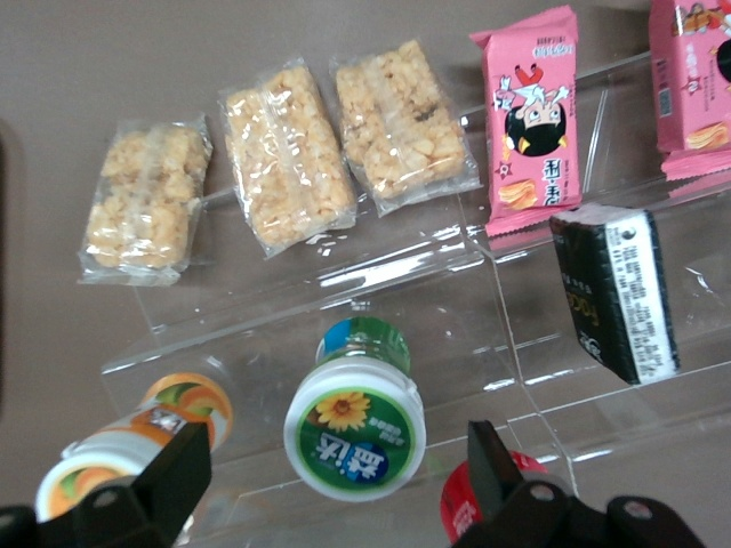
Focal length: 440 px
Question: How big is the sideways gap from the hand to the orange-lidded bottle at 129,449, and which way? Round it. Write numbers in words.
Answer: Left by nine centimetres.

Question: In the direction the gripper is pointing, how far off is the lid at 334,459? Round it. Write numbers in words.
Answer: One centimetre.

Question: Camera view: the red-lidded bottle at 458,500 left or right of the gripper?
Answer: Right.

